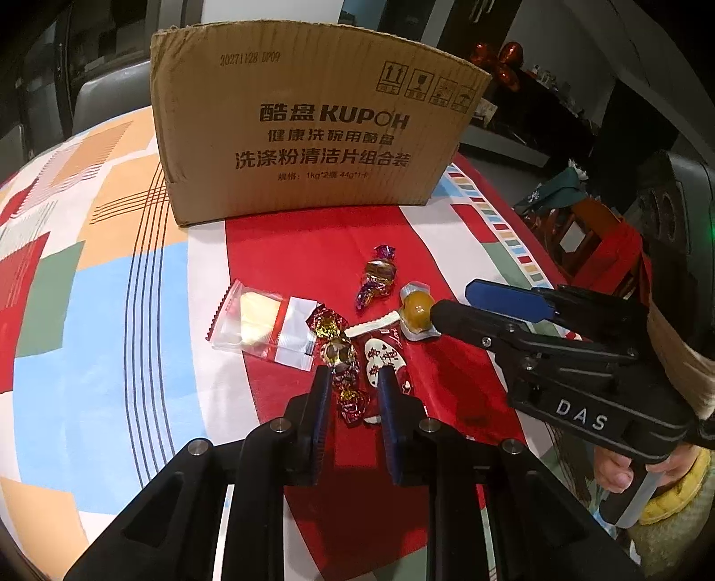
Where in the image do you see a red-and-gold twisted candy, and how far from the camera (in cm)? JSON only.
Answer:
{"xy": [341, 353], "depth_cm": 14.2}

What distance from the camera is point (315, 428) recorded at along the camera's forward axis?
7.6cm

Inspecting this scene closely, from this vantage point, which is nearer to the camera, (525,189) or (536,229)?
(536,229)

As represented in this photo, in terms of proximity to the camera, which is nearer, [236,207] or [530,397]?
[530,397]

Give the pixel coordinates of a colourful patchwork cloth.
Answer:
(89,276)

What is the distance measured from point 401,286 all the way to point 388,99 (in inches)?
5.32

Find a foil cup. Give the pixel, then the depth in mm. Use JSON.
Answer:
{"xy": [418, 310], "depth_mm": 175}

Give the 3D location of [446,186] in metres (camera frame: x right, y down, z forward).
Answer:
(0.114, -0.145, 0.303)

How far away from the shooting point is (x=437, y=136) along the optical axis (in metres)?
0.185

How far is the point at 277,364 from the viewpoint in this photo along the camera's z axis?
14.8cm

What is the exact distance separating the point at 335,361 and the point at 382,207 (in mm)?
163

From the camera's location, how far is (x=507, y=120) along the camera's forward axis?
2097mm

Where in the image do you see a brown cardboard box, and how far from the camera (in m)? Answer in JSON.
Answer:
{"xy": [309, 120], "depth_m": 0.146}

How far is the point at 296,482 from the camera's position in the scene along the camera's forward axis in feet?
0.209

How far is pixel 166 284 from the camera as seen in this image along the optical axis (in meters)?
0.155

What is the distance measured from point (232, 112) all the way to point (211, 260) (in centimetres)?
10.2

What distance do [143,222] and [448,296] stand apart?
0.864 feet

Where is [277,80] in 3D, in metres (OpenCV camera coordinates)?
(-0.044, -0.127, 0.113)

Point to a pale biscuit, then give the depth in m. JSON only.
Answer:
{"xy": [256, 321], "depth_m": 0.149}

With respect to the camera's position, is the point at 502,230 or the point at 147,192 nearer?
the point at 147,192

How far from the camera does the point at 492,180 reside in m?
2.073

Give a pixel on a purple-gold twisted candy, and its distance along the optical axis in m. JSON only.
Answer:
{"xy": [378, 275], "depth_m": 0.178}

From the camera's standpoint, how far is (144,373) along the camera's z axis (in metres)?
0.122
